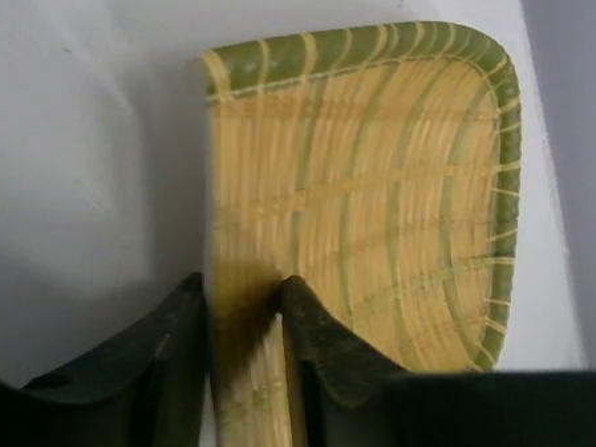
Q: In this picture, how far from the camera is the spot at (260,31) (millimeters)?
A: 162 mm.
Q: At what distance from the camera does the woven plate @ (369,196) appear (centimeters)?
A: 18.8 cm.
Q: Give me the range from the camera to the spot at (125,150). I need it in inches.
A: 5.0 in.
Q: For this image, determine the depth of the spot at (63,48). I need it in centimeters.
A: 11.4 cm.
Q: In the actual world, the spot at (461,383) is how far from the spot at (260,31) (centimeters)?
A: 14.8 cm.
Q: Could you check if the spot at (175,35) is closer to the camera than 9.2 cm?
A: No.
